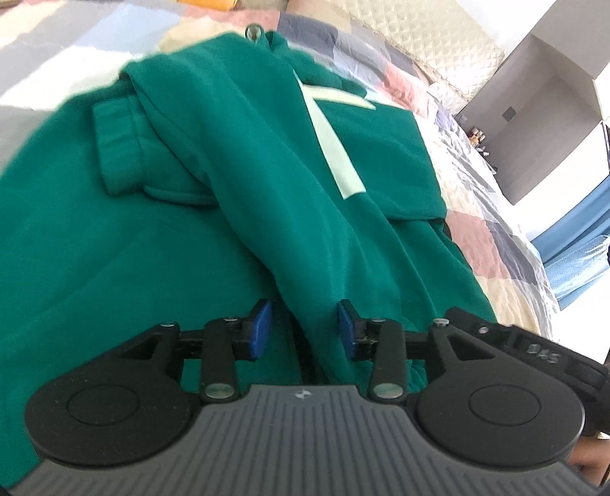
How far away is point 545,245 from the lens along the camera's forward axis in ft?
5.118

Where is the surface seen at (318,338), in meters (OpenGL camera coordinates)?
(0.007, -0.054, -0.152)

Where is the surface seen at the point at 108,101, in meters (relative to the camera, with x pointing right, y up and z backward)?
(-0.186, 0.130, -0.198)

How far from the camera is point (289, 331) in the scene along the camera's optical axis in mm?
186

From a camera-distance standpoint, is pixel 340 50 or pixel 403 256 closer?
pixel 403 256

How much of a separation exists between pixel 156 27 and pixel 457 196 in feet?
2.514

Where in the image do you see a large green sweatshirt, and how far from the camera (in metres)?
(214, 160), 0.188 metres

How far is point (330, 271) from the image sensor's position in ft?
0.558

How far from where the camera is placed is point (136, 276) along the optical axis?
159 millimetres

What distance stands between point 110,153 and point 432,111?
0.934 meters

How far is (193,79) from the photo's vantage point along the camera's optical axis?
20.3 centimetres

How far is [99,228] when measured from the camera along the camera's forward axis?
16.0cm

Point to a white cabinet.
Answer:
(549,114)

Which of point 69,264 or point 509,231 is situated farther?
point 509,231

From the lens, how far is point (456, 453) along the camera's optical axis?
0.037 meters

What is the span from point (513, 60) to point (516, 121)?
0.409 meters

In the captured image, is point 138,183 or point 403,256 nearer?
point 138,183

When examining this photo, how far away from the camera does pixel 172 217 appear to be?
197 mm

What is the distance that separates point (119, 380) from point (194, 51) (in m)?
0.345
